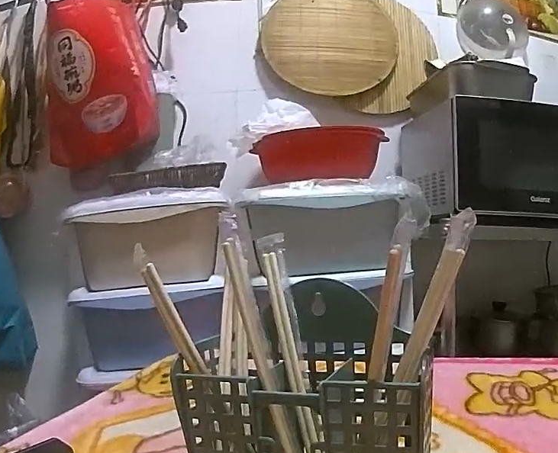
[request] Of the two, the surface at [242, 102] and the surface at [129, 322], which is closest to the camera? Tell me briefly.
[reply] The nearer one is the surface at [129, 322].
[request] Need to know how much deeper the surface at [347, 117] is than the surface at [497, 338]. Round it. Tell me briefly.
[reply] by 17 centimetres
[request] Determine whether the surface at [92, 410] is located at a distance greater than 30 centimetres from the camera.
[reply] Yes.
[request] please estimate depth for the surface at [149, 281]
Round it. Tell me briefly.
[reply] The surface at [149, 281] sits about 33 centimetres away.
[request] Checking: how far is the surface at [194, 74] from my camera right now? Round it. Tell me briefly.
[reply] Close to 124 centimetres.
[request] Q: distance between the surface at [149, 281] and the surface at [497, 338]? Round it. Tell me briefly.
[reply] I'd say 104 centimetres.
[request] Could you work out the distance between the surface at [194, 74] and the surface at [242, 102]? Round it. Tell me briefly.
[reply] I get 16 centimetres.
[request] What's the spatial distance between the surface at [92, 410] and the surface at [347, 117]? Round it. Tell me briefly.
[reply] It comes to 98 centimetres.
